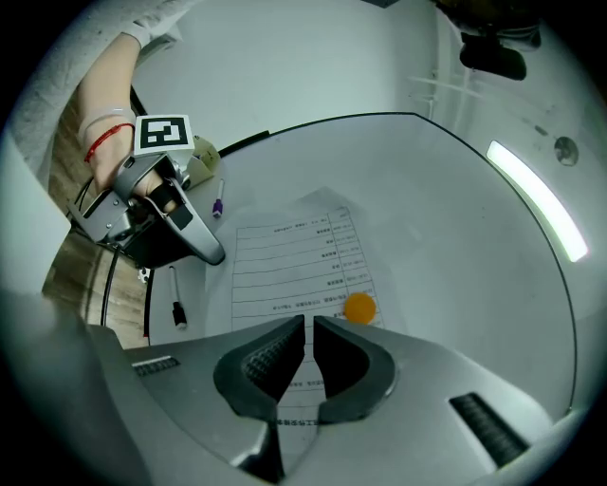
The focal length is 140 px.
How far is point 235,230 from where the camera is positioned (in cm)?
20.8

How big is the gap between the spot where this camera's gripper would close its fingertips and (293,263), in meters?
0.067

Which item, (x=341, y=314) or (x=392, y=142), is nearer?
(x=341, y=314)

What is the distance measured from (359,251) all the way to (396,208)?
0.088m

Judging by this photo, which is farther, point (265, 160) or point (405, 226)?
point (265, 160)

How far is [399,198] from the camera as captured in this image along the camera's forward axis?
0.600 ft

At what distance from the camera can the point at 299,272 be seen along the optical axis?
0.520 ft

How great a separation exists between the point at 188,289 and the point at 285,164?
0.284 metres

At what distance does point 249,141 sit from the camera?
0.375 meters

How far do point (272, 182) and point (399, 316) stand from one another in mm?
272

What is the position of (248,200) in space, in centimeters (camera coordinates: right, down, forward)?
(-9.9, -7.7, 23.6)

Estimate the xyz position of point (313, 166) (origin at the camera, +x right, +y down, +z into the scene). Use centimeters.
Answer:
(1.6, -14.6, 24.9)

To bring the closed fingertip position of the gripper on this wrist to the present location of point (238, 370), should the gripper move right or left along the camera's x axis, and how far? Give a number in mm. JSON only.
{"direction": "left", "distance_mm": 18}

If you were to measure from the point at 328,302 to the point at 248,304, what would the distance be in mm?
90

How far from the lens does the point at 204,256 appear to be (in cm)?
14.1

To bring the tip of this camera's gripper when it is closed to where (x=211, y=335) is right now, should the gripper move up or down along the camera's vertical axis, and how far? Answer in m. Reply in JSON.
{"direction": "down", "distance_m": 0.057}

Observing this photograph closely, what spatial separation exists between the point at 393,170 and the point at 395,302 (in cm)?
21.8

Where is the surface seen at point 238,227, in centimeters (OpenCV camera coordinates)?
(-10.2, -2.7, 21.0)

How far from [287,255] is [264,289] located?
0.049m

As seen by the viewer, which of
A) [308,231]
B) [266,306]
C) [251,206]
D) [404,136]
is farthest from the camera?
[404,136]

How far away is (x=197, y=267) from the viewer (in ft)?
0.624

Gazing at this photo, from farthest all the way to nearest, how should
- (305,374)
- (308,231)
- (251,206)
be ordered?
(251,206), (308,231), (305,374)

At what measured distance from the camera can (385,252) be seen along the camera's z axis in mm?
152

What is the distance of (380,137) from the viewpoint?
0.274 metres

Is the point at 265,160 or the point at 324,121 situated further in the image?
the point at 324,121

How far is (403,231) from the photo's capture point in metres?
0.159

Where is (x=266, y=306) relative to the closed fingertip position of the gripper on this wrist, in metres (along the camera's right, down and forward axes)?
(-0.034, 0.014, 0.040)
